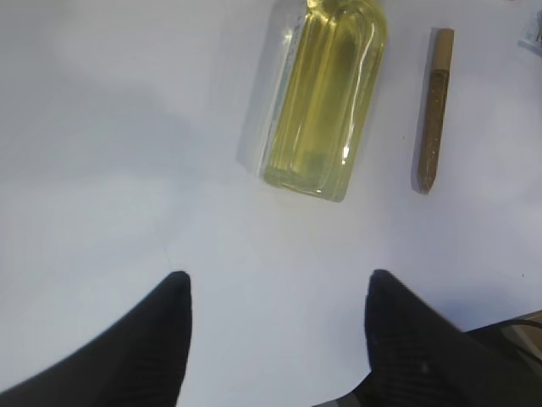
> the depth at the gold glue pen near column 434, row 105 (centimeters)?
It's about 33.0 centimeters away.
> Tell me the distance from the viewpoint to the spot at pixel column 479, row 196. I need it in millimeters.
I'd estimate 349 millimeters.
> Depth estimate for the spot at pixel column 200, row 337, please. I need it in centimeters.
The depth is 33.7 centimeters.
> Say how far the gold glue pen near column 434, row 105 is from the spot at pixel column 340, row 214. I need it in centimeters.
Close to 11.3 centimeters.
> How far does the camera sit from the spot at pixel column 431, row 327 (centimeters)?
The spot at pixel column 431, row 327 sits about 8.7 centimeters away.
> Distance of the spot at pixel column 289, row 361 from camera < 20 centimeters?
Nope.
